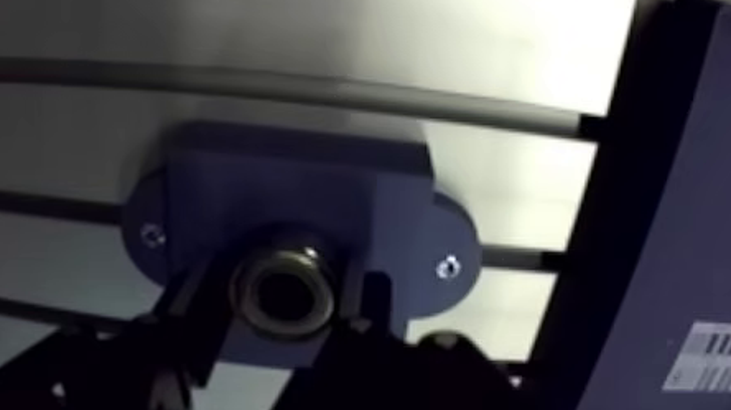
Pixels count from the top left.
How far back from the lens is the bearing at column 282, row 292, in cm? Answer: Measured from the camera, the bearing at column 282, row 292 is 17.8 cm away.
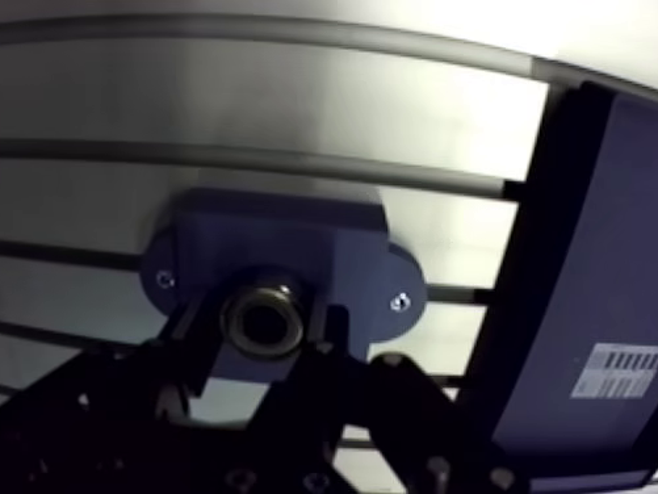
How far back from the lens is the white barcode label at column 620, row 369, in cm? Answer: Measured from the camera, the white barcode label at column 620, row 369 is 22.3 cm away.
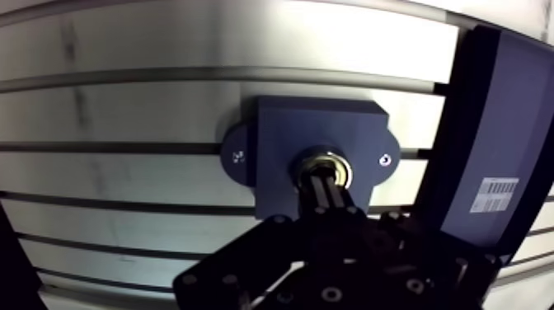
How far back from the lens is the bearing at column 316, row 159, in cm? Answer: Measured from the camera, the bearing at column 316, row 159 is 17.4 cm away.
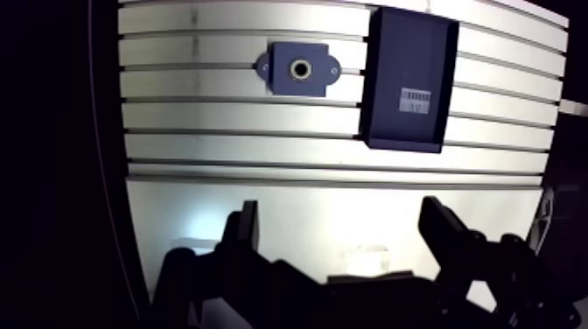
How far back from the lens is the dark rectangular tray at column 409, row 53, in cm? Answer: Measured from the camera, the dark rectangular tray at column 409, row 53 is 45.3 cm away.
